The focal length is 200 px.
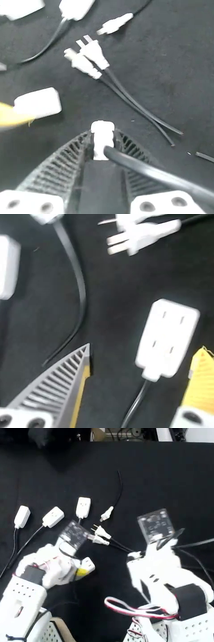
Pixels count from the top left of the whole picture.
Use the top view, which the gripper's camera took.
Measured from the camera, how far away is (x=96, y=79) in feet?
0.857

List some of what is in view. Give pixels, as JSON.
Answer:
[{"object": "white plug", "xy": [102, 144]}]

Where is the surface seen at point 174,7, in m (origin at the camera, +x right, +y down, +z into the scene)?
(0.093, -0.138, 0.274)

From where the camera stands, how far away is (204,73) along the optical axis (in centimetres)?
25.6

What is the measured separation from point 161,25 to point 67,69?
140 millimetres

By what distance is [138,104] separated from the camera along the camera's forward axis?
25.1cm

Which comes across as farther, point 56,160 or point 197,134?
point 197,134

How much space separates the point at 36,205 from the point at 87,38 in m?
0.235

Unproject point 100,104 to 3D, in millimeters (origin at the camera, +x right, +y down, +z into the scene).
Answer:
(-8, -3, 256)

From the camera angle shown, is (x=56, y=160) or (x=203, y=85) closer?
(x=56, y=160)

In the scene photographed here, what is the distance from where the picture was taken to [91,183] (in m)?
0.240

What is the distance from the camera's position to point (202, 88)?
25.3 centimetres

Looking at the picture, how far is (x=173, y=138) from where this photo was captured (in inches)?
9.60

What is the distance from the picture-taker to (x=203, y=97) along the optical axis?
0.823ft

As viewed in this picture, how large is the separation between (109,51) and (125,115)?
8.7cm

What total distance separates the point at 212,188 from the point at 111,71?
190mm

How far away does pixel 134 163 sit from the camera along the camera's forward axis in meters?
0.093
